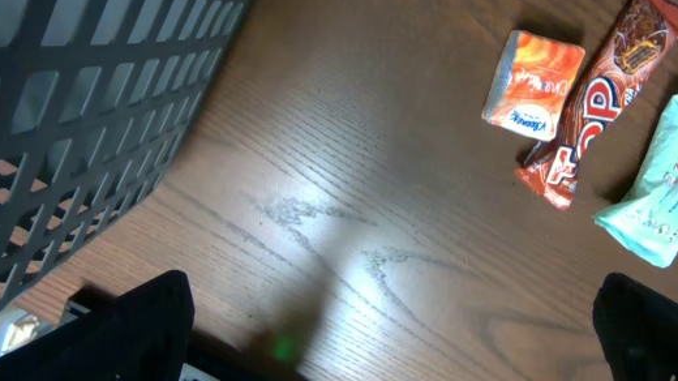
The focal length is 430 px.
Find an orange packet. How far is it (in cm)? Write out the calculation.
Location: (539, 63)
Opposite edges: (515, 132), (548, 39)
Apparent span = √((548 − 515)² + (132 − 39)²) = 99 px
Actual span ≈ 7.2 cm
Distance from the camera = focal length × actual span ÷ apparent span = 430 × 7.2 ÷ 99 = 31.3 cm
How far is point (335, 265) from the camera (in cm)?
39.2
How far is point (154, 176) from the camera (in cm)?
33.3
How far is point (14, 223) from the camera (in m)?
0.182
